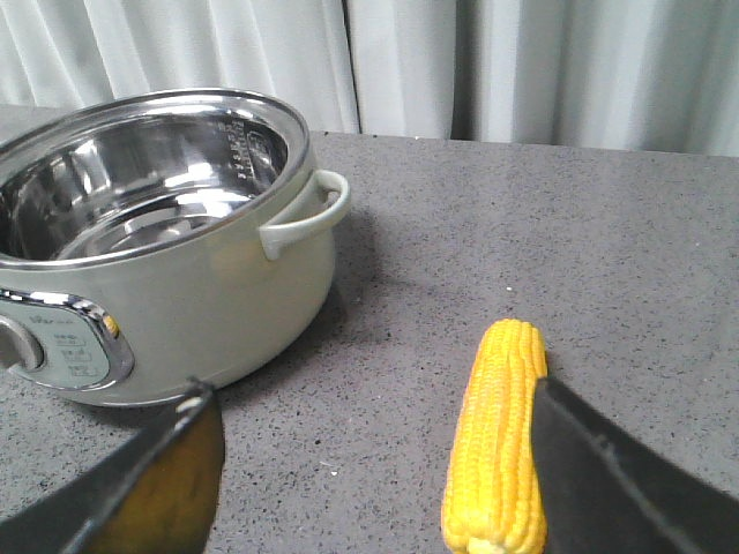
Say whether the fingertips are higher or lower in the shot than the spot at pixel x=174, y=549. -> higher
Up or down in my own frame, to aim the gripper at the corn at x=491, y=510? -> down
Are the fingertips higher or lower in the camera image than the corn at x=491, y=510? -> higher
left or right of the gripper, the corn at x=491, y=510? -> right
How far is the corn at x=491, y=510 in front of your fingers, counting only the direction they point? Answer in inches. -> 4.1 in
